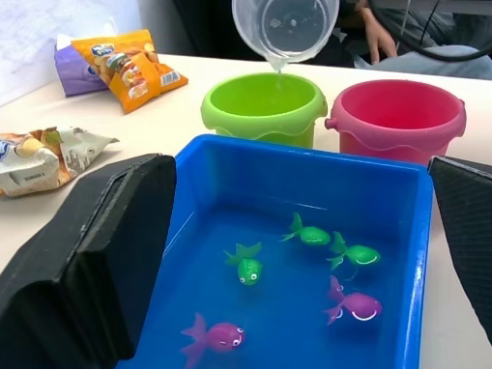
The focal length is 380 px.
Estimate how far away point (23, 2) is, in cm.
67.9
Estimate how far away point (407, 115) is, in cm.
38.9
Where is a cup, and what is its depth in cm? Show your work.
Location: (284, 6)
Opposite edges: (232, 14), (337, 14)
Size in pixels = 337 - 232 = 105 px
Real size ≈ 10.4 cm
Depth = focal length × real size / size in pixels = 380 × 10.4 / 105 = 37.6 cm
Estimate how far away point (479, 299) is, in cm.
7.7
